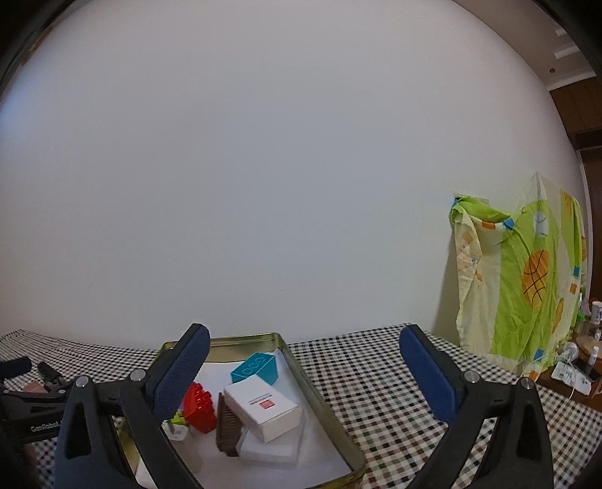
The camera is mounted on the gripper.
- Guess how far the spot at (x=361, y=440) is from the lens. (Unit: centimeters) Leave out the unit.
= 17.8
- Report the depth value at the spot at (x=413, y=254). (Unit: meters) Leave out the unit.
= 0.447
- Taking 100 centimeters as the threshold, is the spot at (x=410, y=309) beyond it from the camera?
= no
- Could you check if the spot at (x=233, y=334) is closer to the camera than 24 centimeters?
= no
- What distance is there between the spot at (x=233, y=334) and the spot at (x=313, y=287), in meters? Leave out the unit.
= 0.161
